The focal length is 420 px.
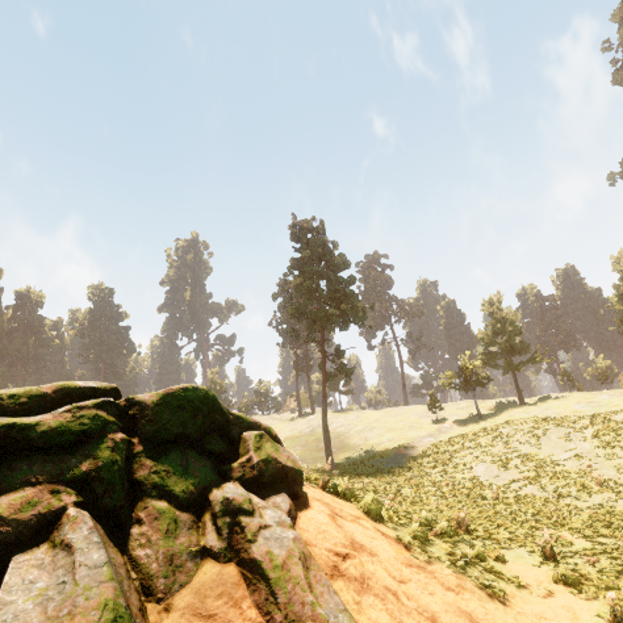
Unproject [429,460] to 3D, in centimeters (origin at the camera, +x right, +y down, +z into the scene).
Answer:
(938, 1187, 3151)

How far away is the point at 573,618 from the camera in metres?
8.13

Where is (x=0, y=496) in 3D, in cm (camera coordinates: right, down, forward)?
(-487, 296, 687)

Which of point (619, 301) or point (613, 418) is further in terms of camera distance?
point (619, 301)

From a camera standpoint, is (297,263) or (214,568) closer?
(214,568)

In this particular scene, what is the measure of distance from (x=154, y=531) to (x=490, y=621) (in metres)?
6.78

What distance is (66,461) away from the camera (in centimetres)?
737

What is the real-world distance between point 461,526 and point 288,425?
4789 cm

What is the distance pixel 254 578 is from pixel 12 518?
12.5 ft

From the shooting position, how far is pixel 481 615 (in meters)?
7.71

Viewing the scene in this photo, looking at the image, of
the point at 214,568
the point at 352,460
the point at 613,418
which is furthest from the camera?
the point at 352,460

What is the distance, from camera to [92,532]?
6.48 m

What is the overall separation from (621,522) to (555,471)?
818 cm

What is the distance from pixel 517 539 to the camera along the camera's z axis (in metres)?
12.8

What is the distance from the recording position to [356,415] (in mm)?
55206

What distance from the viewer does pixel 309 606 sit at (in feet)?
20.4

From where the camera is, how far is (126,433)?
8.28 m

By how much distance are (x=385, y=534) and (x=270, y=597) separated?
14.0 ft

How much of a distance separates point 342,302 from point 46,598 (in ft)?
107

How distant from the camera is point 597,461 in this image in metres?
22.9

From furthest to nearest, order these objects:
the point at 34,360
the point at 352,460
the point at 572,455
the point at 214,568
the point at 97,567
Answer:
the point at 34,360, the point at 352,460, the point at 572,455, the point at 214,568, the point at 97,567

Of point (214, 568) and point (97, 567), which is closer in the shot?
point (97, 567)

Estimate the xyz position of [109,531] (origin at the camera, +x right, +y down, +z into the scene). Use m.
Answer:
(-3.45, 3.84, 7.27)
